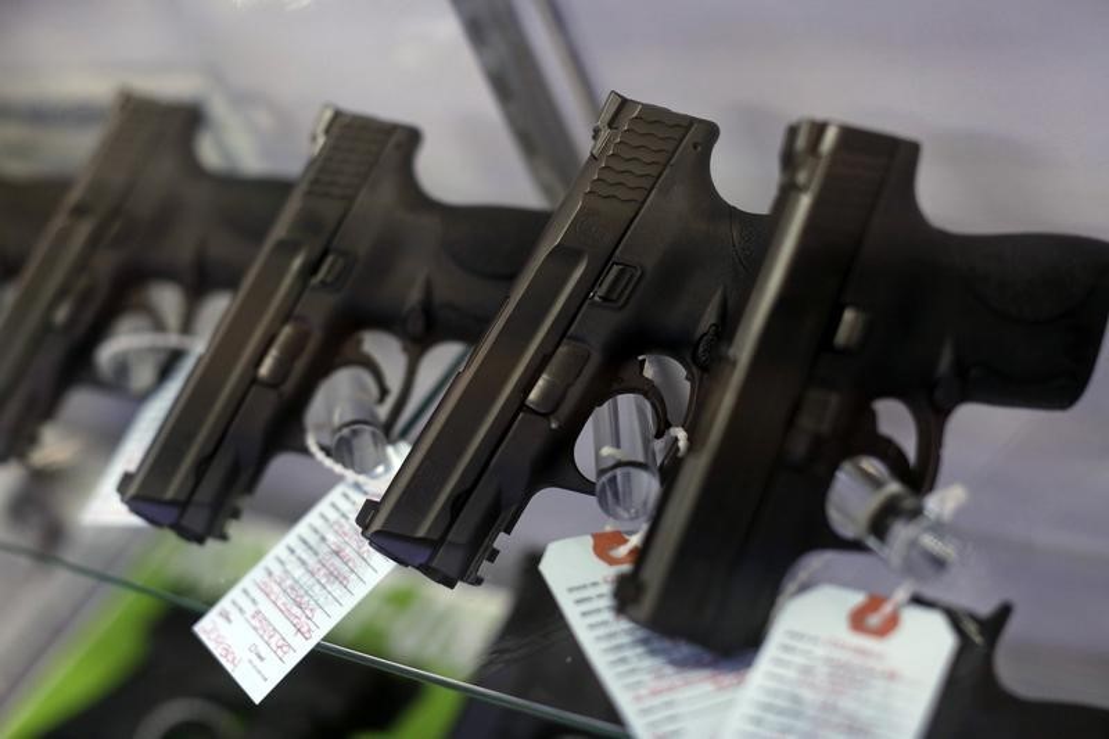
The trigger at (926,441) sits 50.6 centimeters from the camera.
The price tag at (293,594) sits 54.3 centimeters from the camera.
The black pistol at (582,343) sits 51.9 centimeters from the camera.
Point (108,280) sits 69.5 centimeters from the camera.
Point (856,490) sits 47.2 centimeters from the camera.
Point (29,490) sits 72.0 centimeters from the camera.
